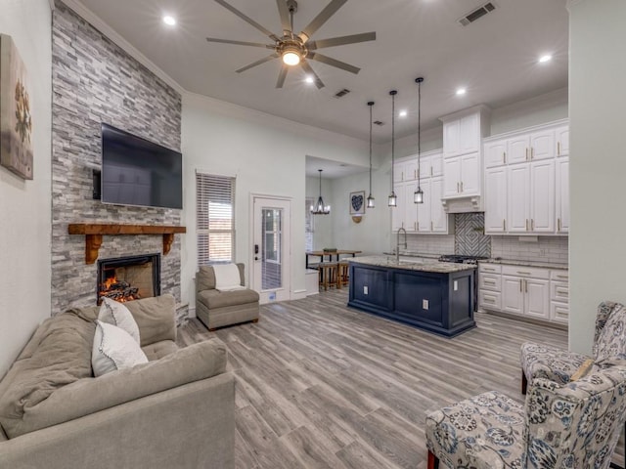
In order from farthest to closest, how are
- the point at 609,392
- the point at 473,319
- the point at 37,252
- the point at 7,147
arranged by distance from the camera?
1. the point at 473,319
2. the point at 37,252
3. the point at 7,147
4. the point at 609,392

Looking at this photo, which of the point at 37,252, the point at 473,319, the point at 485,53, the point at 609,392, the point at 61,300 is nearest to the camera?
the point at 609,392

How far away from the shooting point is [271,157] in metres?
5.56

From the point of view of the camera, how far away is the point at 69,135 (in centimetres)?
277

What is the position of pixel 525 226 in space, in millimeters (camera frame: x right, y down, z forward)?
(3469, -136, 4562)

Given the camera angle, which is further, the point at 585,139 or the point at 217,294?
the point at 217,294

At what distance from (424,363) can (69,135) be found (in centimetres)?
436

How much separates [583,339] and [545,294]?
220cm

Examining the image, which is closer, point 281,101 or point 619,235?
point 619,235

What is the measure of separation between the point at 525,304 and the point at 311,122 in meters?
5.06

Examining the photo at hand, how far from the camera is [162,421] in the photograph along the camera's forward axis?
1.24 metres

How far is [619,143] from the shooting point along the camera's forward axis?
2164 mm

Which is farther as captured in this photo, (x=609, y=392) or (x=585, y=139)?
(x=585, y=139)

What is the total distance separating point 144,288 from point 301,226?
10.3 ft

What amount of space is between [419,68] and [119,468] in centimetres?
479

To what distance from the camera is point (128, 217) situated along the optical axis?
3.50 meters

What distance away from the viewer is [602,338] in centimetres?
200

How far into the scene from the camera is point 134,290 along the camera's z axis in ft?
12.2

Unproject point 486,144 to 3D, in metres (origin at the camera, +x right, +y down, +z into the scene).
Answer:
(3.11, -1.62, 5.01)

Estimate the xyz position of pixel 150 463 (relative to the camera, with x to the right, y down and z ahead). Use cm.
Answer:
(-70, 99, 121)

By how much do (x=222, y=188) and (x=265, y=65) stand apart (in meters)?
2.15

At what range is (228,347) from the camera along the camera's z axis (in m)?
3.47

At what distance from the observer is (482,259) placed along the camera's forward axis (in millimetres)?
5059
